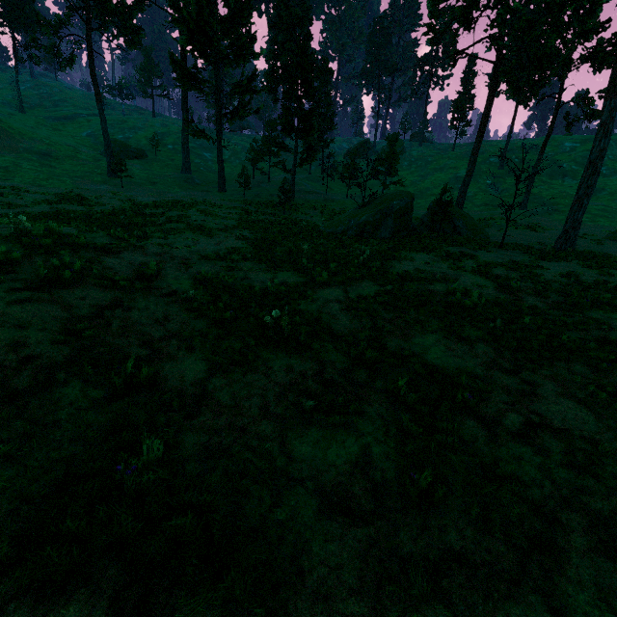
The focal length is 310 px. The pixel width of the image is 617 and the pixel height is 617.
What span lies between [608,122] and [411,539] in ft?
87.2

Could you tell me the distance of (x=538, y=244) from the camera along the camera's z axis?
2297cm

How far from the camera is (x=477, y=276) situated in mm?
13172

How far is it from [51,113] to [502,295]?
84.6 meters

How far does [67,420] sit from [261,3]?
9369 cm

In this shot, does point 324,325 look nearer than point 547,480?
No

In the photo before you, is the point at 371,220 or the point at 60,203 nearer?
the point at 371,220

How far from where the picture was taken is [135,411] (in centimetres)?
448

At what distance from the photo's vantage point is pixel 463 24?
25.5 metres

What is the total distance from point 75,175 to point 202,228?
2683cm

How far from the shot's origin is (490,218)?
3195 centimetres

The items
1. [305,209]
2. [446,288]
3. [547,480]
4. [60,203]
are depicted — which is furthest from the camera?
[305,209]

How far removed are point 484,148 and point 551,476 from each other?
76753 mm

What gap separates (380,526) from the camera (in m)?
3.37

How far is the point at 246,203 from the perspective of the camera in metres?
35.0

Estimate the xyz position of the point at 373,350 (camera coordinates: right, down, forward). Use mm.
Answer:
(1390, 896, 6590)

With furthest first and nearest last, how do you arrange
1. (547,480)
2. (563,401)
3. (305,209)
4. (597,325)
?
(305,209), (597,325), (563,401), (547,480)

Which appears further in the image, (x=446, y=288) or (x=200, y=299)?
(x=446, y=288)

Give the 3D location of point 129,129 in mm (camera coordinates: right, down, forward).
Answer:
(-34346, -34346, 59250)

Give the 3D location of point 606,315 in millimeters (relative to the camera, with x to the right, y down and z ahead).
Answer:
(9173, 222, 9484)

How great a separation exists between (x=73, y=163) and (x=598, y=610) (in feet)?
173

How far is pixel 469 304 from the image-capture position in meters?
9.38

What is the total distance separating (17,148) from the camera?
36.9 m
